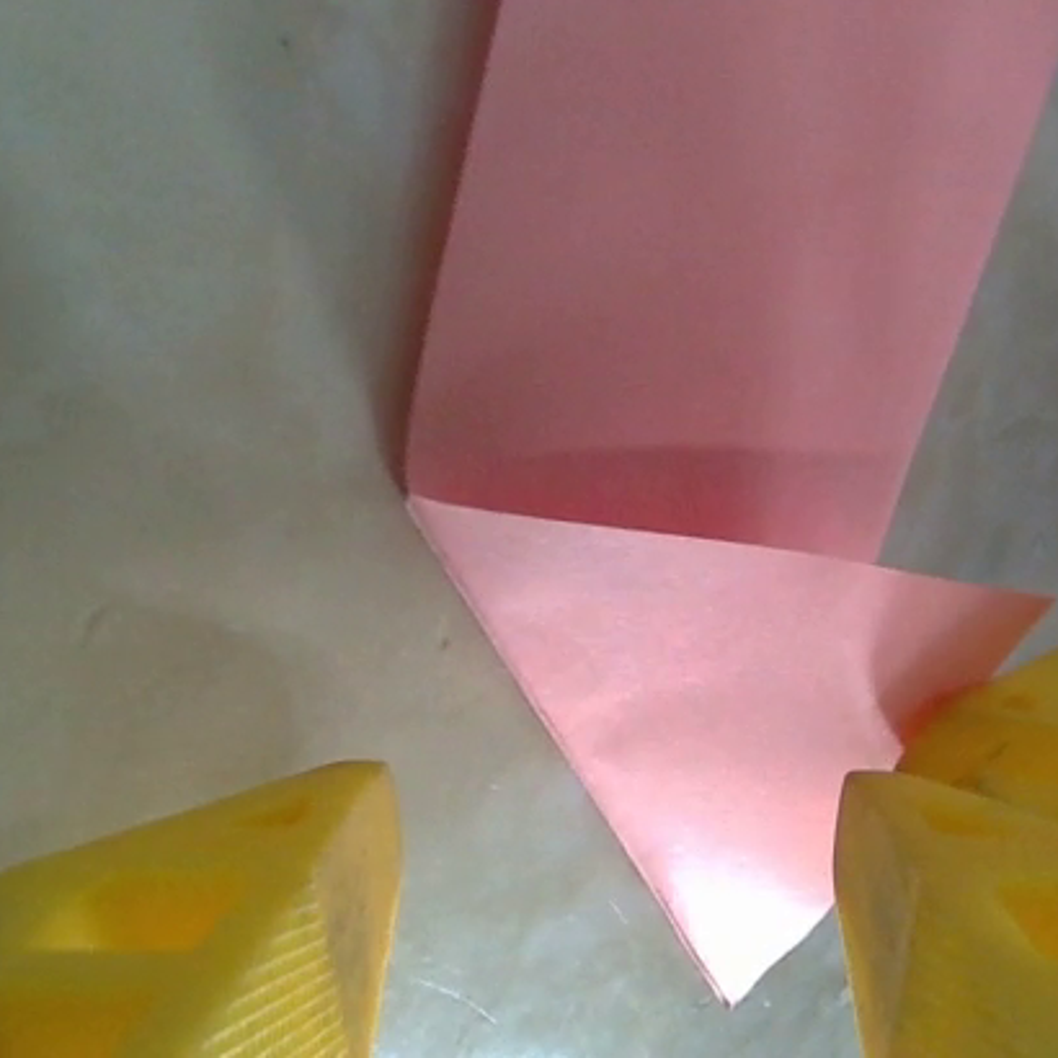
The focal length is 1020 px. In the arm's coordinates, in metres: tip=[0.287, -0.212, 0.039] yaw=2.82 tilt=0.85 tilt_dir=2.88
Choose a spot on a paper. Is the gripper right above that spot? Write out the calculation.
Paper: pixel (772, 181)
Where the gripper would land: (440, 701)
Error right in the picture ≈ 0.053 m
Error up in the picture ≈ 0.049 m
Picture right, in the arm's axes = (cos(yaw), sin(yaw)) = (cos(2.82), sin(2.82)) = (-0.949, 0.316)
Picture up, in the arm's axes = (-sin(yaw), cos(yaw)) = (-0.316, -0.949)
Move = error right × picture right + error up × picture up = 0.053 × (-0.949, 0.316) + 0.049 × (-0.316, -0.949) = (-0.066, -0.030) m
Goal = tip + move = (0.287, -0.212) + (-0.066, -0.030) = (0.221, -0.242) m
Distance to move = √((-0.066)² + (-0.030)²) = 0.072 m
Lined up (within 0.02 m)? 0.072 ≥ 0.02, so no
